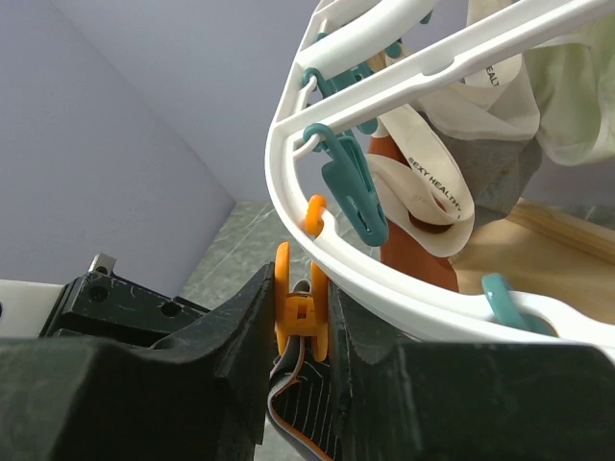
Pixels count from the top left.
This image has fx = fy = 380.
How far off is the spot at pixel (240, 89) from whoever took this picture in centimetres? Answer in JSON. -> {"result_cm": 68.2}
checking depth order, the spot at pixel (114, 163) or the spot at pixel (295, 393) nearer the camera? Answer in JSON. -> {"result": "spot at pixel (295, 393)"}
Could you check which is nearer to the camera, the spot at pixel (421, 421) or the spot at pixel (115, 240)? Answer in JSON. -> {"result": "spot at pixel (421, 421)"}
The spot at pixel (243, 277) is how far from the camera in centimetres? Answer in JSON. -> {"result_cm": 81.7}
